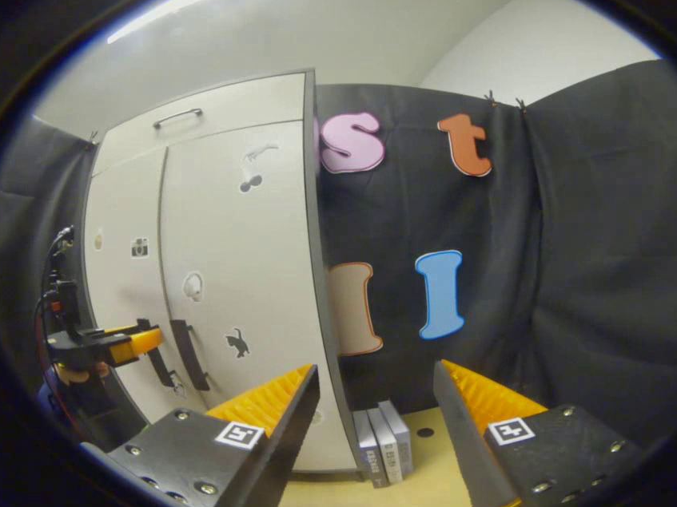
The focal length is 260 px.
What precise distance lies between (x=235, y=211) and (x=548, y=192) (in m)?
0.866

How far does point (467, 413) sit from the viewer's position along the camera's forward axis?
7.7cm

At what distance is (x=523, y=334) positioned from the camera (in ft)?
2.207

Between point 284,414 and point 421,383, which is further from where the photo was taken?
point 421,383

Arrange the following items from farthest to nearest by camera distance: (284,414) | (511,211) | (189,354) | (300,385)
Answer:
(511,211)
(189,354)
(300,385)
(284,414)

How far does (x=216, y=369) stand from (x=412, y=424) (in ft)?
2.234

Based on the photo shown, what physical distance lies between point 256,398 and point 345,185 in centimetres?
65.1

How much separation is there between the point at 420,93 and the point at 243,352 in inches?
39.65

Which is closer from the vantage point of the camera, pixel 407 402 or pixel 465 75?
pixel 407 402

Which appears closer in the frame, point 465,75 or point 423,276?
point 423,276

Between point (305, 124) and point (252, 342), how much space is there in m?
0.404

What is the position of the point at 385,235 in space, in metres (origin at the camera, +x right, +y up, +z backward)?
(0.127, 0.054, -0.688)

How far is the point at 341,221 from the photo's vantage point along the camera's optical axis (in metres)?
0.683

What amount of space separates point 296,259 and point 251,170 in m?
0.174

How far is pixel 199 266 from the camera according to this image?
0.364m

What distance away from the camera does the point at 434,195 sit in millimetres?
680

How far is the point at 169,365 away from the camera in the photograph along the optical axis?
365 millimetres

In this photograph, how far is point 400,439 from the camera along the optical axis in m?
0.407

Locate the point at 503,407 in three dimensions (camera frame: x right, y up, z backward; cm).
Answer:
(6.8, -7.6, -7.5)

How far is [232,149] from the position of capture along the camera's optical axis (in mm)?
372

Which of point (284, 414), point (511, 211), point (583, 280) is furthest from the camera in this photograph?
point (511, 211)

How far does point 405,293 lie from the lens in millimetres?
695

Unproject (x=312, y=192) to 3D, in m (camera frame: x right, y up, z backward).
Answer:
(-0.040, 0.101, -0.370)
